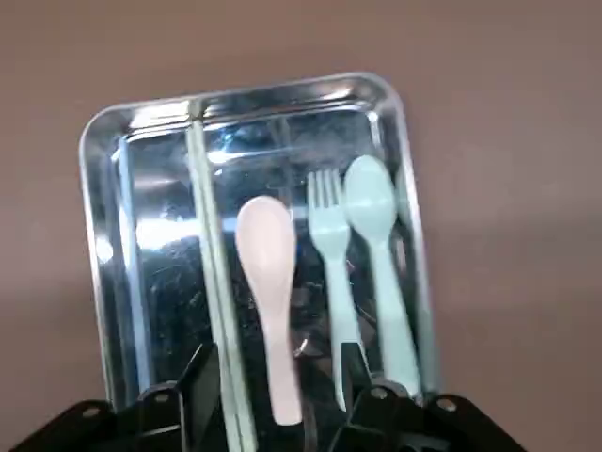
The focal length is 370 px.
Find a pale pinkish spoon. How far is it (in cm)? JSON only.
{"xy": [268, 255], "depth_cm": 24.0}
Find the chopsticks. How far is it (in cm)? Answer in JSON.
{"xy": [212, 283], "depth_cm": 24.7}
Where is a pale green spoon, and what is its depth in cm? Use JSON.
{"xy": [372, 201], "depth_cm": 23.8}
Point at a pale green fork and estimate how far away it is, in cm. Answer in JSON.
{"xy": [329, 227], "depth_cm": 24.1}
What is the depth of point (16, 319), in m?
0.251
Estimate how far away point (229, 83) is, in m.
0.255
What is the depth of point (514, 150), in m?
0.248
